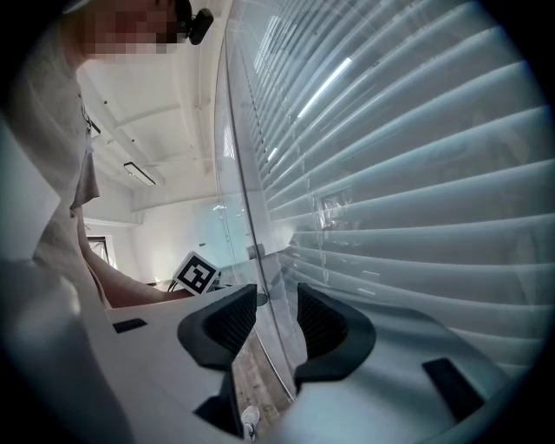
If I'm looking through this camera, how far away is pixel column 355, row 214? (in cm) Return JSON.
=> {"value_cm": 10}
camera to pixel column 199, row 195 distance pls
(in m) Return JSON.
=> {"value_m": 4.04}
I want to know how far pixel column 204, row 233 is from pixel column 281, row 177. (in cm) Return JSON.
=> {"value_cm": 439}
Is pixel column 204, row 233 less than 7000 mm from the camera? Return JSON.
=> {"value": true}
